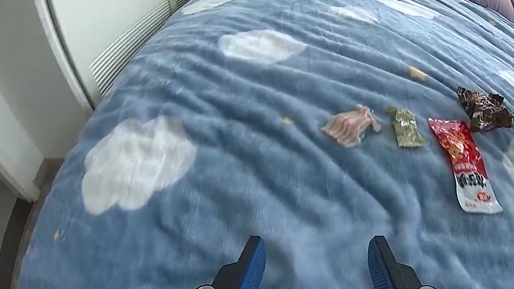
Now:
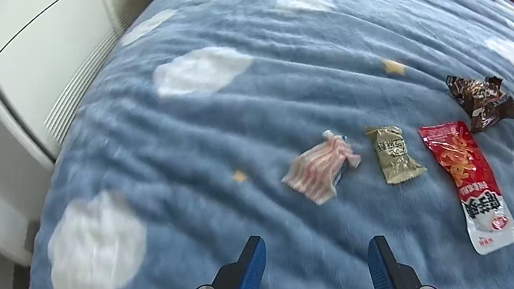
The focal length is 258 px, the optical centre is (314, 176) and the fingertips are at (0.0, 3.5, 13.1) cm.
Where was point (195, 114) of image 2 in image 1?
[256, 75]
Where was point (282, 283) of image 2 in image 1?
[308, 197]
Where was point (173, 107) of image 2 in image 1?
[237, 67]
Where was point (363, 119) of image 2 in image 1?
[387, 103]
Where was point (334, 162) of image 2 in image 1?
[362, 121]
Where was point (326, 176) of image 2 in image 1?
[355, 129]
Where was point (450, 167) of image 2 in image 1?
[449, 148]
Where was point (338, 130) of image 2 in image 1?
[368, 105]
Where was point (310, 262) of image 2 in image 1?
[333, 185]
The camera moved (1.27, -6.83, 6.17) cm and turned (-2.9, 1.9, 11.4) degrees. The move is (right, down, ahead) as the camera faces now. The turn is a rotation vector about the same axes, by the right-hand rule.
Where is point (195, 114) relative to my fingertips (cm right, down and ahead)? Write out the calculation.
Same point in image 1: (256, 75)
Lens distortion: too large to triangulate
Depth ≈ 26.0 cm
Right of the camera ≈ -13.2 cm
Down from the camera ≈ -6.8 cm
From the fingertips = (right, down, depth) - fingertips = (-13.2, -6.8, 26.0) - (0.0, 3.5, 13.1) = (-13.2, -10.3, 12.9) cm
Between the fingers? no
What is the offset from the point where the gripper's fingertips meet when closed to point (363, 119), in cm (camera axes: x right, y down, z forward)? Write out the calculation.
Same point in image 1: (387, 103)
Lens distortion: too large to triangulate
Depth ≈ 24.9 cm
Right of the camera = (x - centre x) × depth / focal length = (363 - 314) × 24.9 / 258 = 4.7 cm
Down from the camera = (y - centre y) × depth / focal length = (119 - 176) × 24.9 / 258 = -5.5 cm
From the fingertips = (right, down, depth) - fingertips = (4.7, -5.5, 24.9) - (0.0, 3.5, 13.1) = (4.7, -9.0, 11.8) cm
Between the fingers? no
